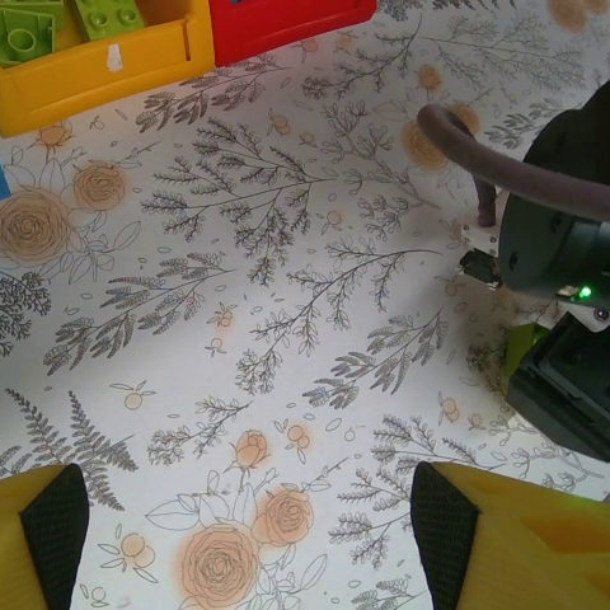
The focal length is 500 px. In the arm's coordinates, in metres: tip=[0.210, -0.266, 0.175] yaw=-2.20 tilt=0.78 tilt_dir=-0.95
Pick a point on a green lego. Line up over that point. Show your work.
Green lego: at (19, 34)
Spot straight below the gripper: (150, 462)
Gap right in the picture ≈ -0.077 m
Gap up in the picture ≈ 0.208 m
Picture right, in the arm's axes = (cos(yaw), sin(yaw)) = (cos(-2.20), sin(-2.20)) = (-0.589, -0.808)
Picture up, in the arm's axes = (-sin(yaw), cos(yaw)) = (0.808, -0.589)
Move = gap right × picture right + gap up × picture up = -0.077 × (-0.589, -0.808) + 0.208 × (0.808, -0.589) = (0.213, -0.060) m
Target = tip + move = (0.210, -0.266) + (0.213, -0.060) = (0.423, -0.326) m
Length of the move = √(0.213² + (-0.060)²) = 0.221 m
Already lined up (within 0.02 m)? 0.221 ≥ 0.02, so no
